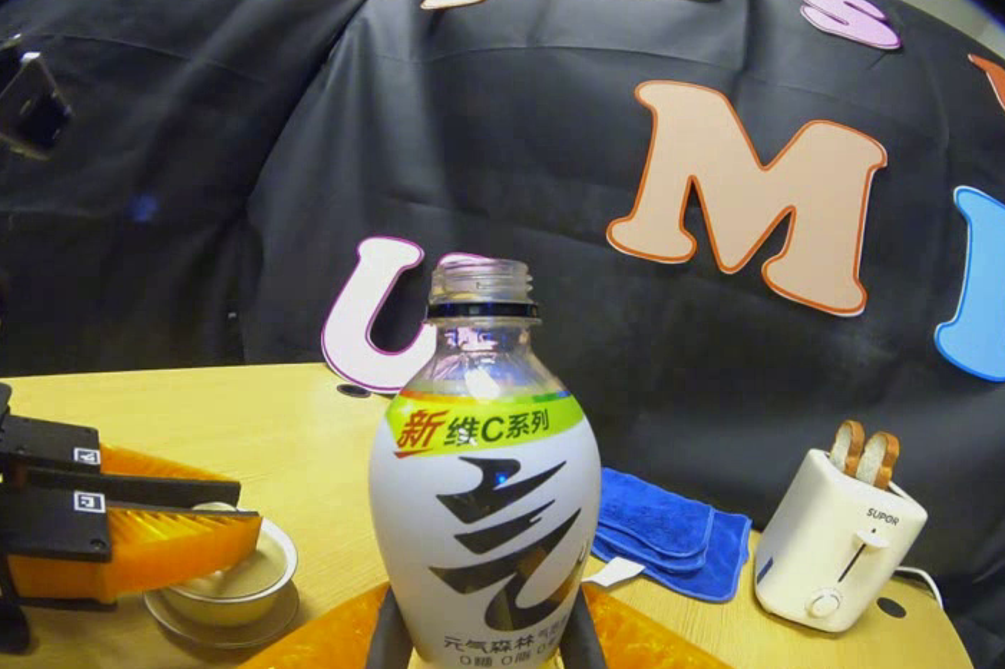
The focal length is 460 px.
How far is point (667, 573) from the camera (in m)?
0.414
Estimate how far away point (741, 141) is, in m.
0.516
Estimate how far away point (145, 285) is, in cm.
74.1
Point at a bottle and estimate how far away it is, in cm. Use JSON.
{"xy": [486, 449], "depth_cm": 9.3}
